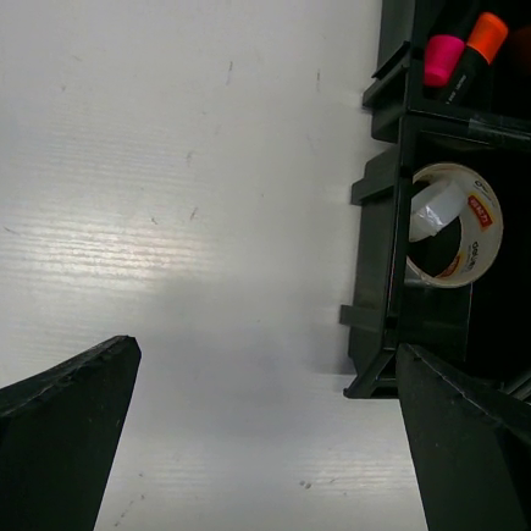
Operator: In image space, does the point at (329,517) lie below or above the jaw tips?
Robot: Below
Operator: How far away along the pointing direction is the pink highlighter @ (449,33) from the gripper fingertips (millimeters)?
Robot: Approx. 293 millimeters
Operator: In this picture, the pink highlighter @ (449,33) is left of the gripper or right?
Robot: Right
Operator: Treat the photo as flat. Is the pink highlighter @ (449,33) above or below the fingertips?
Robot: Above
